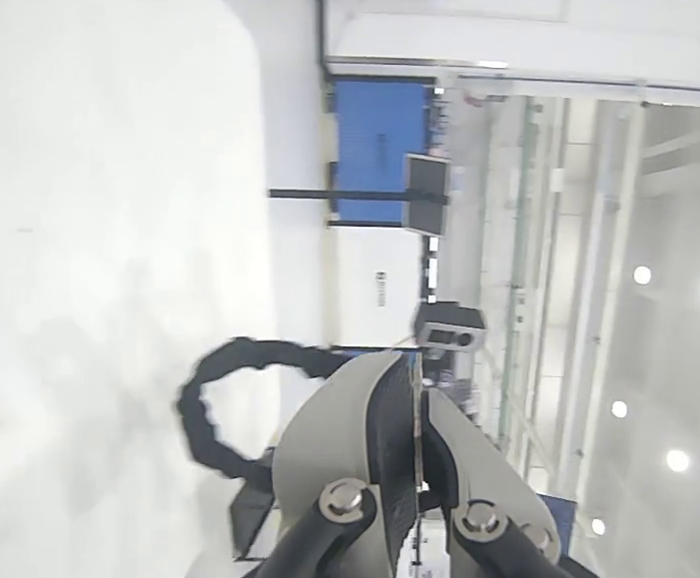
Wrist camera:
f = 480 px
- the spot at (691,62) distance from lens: 141.2 inches
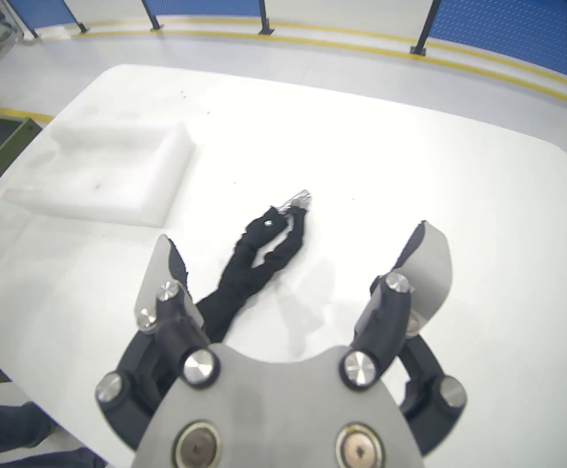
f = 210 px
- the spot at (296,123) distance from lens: 14.1 inches
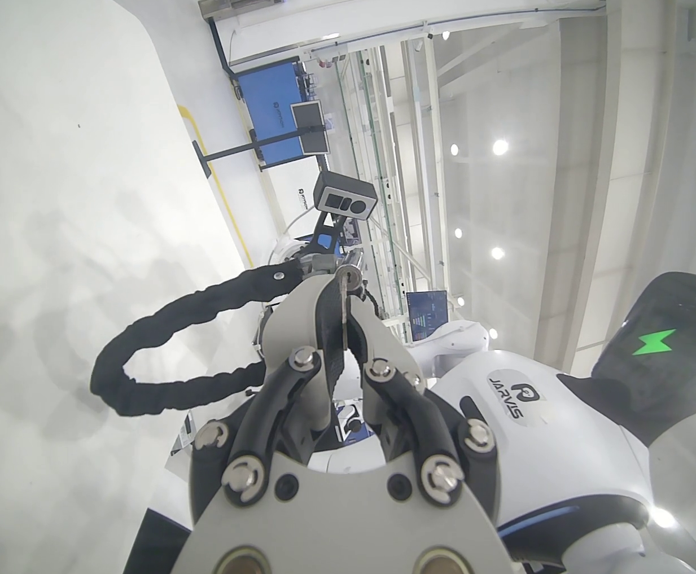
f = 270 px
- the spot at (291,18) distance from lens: 124.1 inches
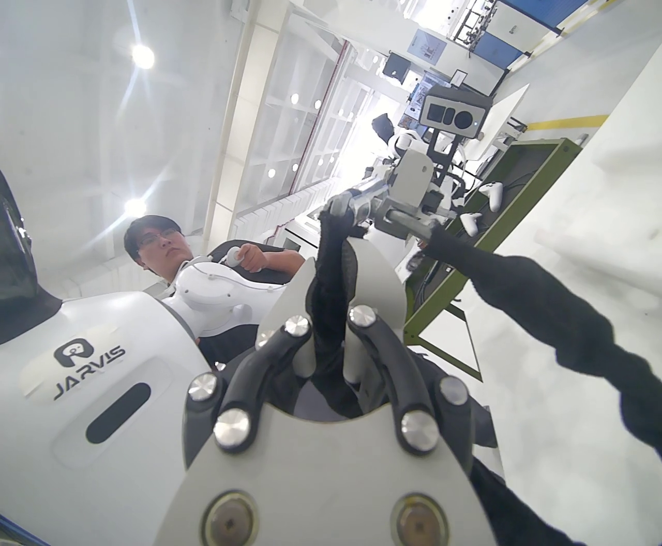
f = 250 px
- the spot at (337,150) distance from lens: 259.5 inches
